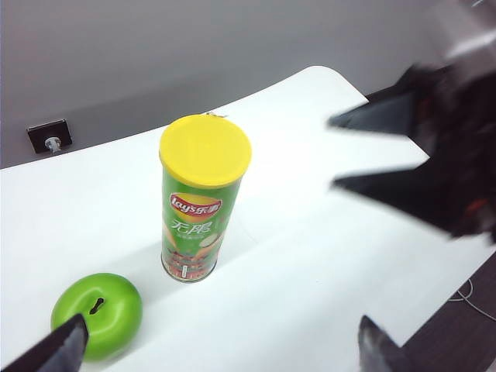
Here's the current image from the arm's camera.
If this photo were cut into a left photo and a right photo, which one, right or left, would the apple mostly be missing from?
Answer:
right
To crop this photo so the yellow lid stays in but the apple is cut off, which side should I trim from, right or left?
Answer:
left
